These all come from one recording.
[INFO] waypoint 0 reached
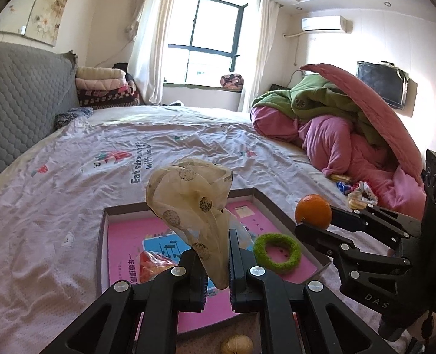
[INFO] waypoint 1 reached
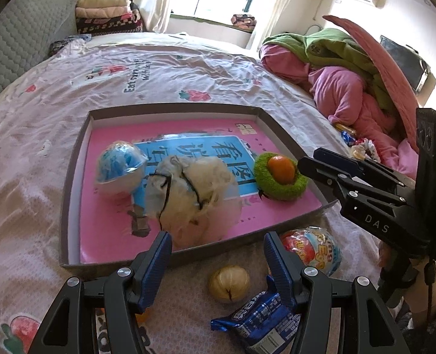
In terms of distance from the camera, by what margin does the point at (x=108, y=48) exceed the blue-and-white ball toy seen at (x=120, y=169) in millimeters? Approx. 414 millimeters.
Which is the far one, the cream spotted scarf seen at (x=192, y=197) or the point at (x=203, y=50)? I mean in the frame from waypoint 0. The point at (x=203, y=50).
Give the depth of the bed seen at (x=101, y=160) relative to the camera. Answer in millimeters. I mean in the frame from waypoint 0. Approx. 467 millimeters.
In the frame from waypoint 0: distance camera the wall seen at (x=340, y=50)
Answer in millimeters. Approx. 1805 millimeters.
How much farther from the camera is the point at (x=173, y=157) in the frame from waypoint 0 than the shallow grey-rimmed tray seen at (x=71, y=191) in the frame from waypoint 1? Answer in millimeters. 411 millimeters.
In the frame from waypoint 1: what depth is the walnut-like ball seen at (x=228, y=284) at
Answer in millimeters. Approx. 121 millimeters.
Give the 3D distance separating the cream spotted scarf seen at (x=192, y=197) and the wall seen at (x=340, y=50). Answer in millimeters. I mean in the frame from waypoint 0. Approx. 3103 millimeters.
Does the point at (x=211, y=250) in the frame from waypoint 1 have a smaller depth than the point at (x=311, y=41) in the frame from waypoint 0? Yes.
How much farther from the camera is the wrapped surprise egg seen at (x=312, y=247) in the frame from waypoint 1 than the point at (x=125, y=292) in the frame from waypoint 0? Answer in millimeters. 74 millimeters.
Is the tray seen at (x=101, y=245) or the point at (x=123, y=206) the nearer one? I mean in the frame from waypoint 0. The tray seen at (x=101, y=245).
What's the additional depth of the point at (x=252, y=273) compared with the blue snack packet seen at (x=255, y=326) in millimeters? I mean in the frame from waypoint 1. Approx. 53 millimeters.
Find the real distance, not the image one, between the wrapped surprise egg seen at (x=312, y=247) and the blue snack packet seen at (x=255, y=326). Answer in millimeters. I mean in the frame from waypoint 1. Approx. 77 millimeters.
